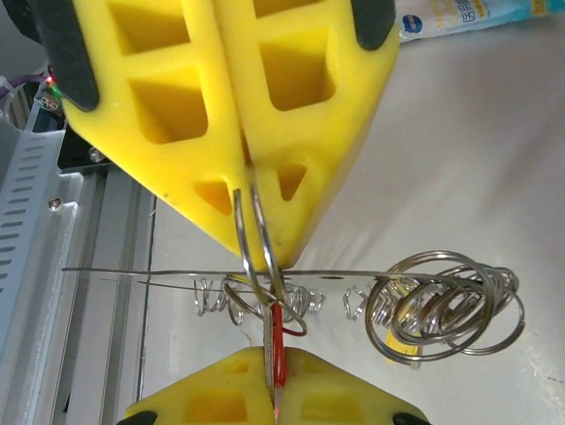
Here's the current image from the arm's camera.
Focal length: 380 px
Q: Sliding the red-headed key at (276, 352) toward the flat metal strip at (155, 273)? Push it right or left, as the camera sees it?
A. right
B. left
A: B. left
Q: Moving a pointer rightward across the image, is the red-headed key at (276, 352) reached after the flat metal strip at (155, 273)?
A. yes
B. no
A: A. yes
